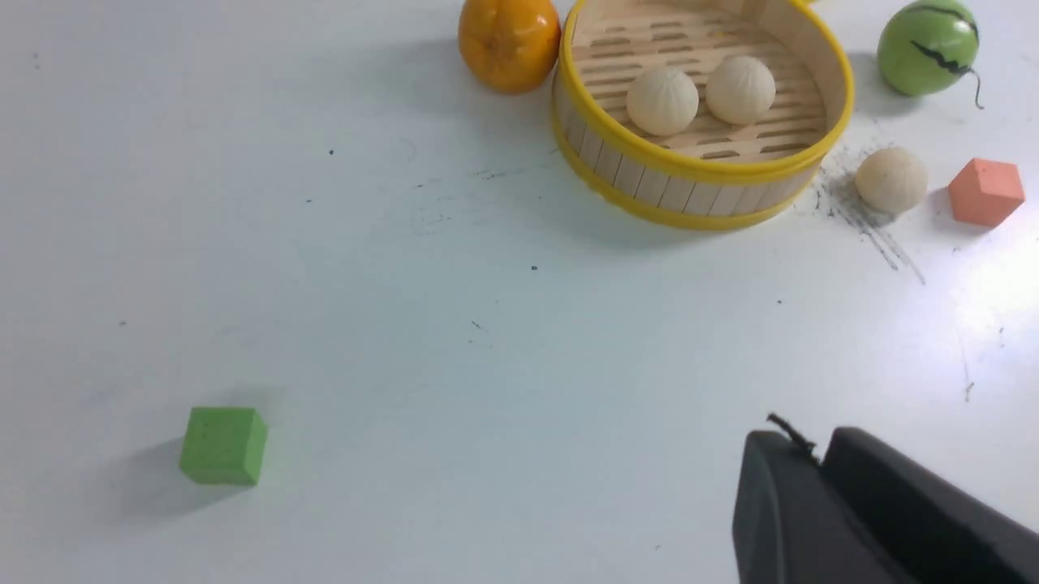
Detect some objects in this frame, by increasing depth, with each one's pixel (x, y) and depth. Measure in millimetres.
- green cube: [222, 445]; 406 mm
- yellow round basket: [714, 174]; 498 mm
- white ball: [661, 101]; 528 mm
- white ball: [741, 89]; 542 mm
- orange pumpkin: [511, 46]; 549 mm
- white ball: [892, 181]; 551 mm
- orange cube: [985, 192]; 552 mm
- green round fruit: [928, 45]; 588 mm

